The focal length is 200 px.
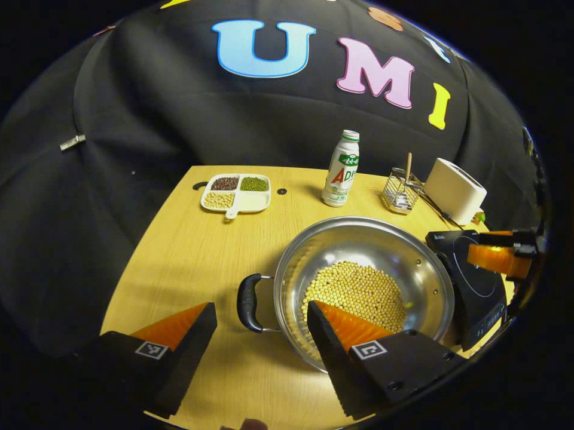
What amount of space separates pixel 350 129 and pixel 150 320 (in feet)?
2.675

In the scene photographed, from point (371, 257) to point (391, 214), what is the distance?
0.203 meters

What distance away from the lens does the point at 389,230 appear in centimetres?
30.0

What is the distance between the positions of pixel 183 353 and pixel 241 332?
17.4 cm

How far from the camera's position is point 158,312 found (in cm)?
19.7

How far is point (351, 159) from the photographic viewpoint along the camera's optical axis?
1.265ft

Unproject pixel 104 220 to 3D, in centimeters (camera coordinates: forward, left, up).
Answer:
(44.5, 63.8, -1.8)

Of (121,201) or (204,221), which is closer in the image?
(204,221)

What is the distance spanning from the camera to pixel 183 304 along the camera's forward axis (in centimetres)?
21.9

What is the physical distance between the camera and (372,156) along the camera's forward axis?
702 mm

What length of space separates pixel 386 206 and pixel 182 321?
20.96 inches

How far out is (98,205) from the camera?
414 mm

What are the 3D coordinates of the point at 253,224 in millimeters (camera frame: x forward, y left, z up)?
(381, 68, -23)

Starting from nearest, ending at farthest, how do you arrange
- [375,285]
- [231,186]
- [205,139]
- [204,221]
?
1. [375,285]
2. [204,221]
3. [231,186]
4. [205,139]

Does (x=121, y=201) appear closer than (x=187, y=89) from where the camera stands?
No

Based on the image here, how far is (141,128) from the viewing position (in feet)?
1.409

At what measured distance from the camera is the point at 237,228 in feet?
1.204

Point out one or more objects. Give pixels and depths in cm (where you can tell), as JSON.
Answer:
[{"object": "black cooktop", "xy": [465, 280]}, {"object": "pot", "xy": [418, 263], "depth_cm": 27.3}, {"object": "wooden table", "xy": [188, 251], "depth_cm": 30.2}]
